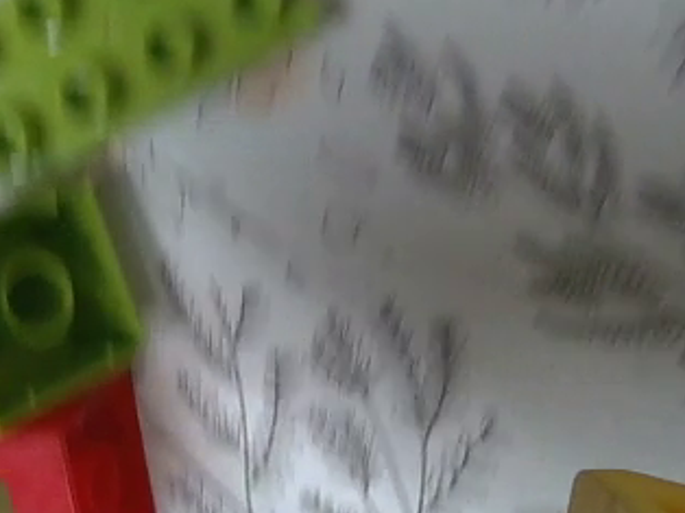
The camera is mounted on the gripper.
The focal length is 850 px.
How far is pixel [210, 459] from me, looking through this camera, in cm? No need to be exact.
~16 centimetres
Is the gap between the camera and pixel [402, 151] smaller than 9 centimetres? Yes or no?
no
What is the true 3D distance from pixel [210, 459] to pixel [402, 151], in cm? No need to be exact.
~7 centimetres
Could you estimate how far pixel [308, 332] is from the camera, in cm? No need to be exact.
~15 centimetres
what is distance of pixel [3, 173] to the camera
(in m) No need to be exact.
~0.14 metres
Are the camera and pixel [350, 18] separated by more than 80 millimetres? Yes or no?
yes
